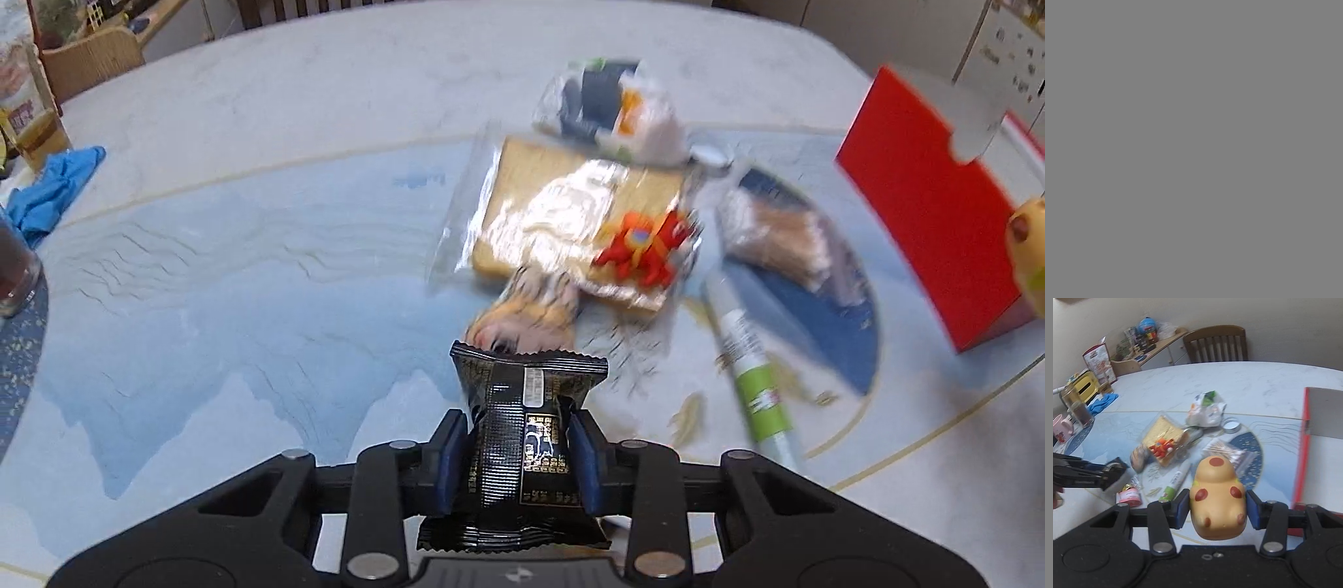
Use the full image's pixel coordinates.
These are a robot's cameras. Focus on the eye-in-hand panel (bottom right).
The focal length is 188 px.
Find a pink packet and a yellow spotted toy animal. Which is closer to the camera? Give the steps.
Pink packet: at (1130, 495), depth ≈ 30.5 cm
Yellow spotted toy animal: at (1219, 499), depth ≈ 12.0 cm
Depths: 12.0 < 30.5
Closer: yellow spotted toy animal
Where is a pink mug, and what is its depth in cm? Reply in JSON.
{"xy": [1062, 427], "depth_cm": 53.6}
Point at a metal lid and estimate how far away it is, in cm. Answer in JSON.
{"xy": [1231, 425], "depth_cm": 38.9}
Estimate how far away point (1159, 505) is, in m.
0.092
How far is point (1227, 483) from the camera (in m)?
0.129
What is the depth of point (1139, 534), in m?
0.276
